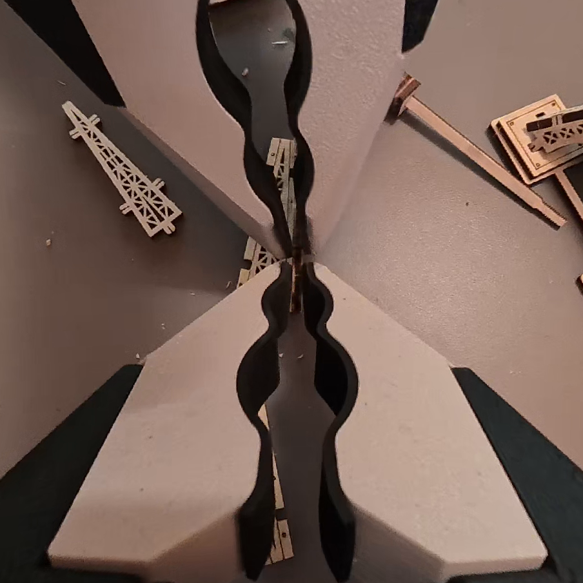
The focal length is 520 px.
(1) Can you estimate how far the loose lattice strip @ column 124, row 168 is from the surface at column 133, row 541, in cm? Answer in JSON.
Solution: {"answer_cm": 13.8}
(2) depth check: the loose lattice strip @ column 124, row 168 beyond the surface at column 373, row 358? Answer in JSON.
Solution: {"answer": true}
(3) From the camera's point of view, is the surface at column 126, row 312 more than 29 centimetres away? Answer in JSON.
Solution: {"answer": false}
